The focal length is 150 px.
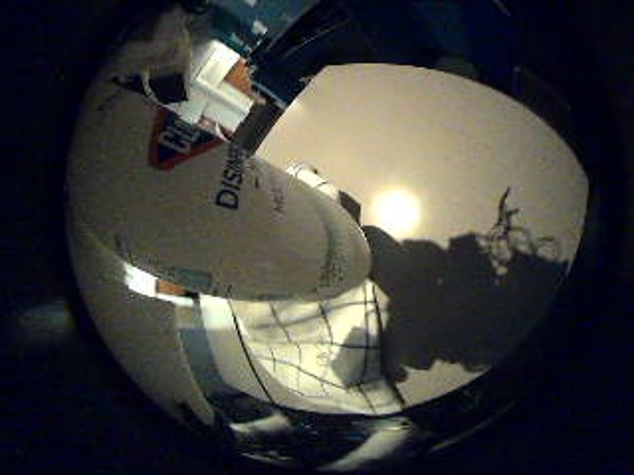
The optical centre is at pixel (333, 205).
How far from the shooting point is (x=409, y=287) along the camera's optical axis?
142 mm

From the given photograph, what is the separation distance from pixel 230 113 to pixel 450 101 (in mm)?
5851

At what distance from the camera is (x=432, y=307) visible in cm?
11.8

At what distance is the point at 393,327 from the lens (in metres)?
0.13

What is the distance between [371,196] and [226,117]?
5.84 meters

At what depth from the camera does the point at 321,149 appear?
31.1cm

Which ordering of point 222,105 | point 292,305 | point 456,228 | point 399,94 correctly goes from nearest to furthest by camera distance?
1. point 456,228
2. point 292,305
3. point 399,94
4. point 222,105

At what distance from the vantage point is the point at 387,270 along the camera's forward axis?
16.3 centimetres

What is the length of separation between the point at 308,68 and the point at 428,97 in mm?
2160

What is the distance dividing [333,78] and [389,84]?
0.856ft

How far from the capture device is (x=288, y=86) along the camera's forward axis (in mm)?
1931

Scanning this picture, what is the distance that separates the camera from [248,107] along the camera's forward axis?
13.323 feet

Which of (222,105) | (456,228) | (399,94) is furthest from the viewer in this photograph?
(222,105)

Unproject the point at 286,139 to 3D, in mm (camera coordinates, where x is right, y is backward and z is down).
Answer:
(-155, -445, -196)

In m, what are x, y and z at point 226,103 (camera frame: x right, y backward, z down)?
(-3.510, -3.570, -3.150)

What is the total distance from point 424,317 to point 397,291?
0.148ft

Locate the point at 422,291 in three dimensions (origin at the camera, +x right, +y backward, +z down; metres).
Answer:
(0.097, -0.131, 0.100)

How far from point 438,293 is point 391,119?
0.26 m

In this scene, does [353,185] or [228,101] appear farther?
[228,101]

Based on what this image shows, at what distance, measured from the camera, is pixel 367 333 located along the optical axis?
133mm

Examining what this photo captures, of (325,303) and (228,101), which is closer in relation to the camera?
(325,303)

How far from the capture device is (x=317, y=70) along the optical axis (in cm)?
139.3

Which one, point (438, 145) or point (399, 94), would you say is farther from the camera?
point (399, 94)
